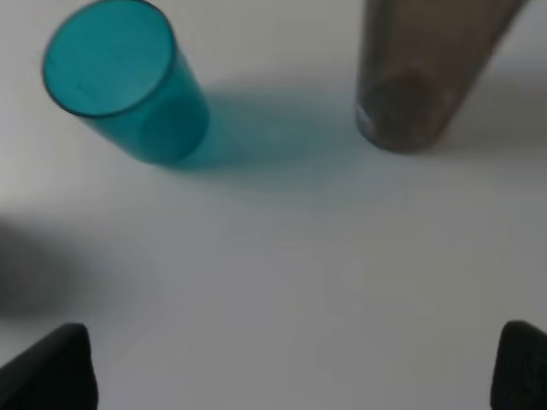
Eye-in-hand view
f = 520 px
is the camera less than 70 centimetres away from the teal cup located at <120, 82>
yes
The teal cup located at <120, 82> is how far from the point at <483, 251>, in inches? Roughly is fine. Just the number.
10
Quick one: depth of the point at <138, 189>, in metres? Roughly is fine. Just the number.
0.35
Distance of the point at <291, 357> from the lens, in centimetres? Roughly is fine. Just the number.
32
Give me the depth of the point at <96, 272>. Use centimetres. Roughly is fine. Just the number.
34
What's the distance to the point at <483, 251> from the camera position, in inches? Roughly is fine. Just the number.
13
